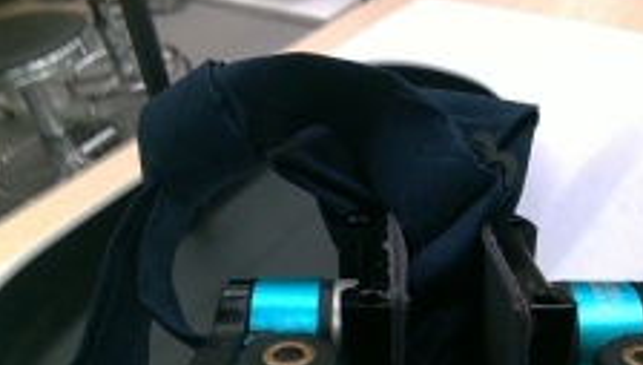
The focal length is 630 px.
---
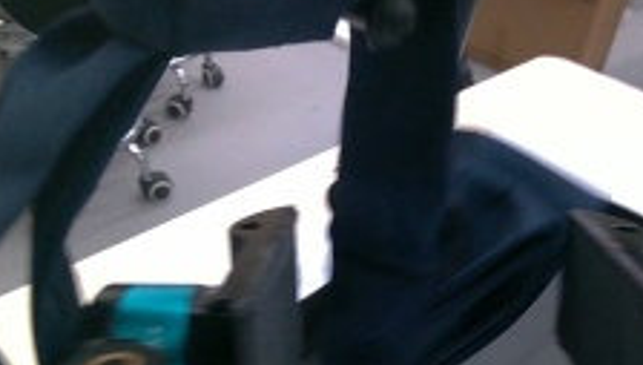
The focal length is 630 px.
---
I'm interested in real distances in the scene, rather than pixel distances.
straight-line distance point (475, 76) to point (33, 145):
81 inches
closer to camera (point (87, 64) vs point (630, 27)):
point (87, 64)
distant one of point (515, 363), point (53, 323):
point (515, 363)
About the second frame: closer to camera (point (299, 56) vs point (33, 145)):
point (33, 145)
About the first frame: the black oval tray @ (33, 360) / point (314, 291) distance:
10 inches
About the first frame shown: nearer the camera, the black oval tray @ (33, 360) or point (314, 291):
point (314, 291)
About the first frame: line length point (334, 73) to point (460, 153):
1 inch
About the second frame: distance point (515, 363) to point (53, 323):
9 inches
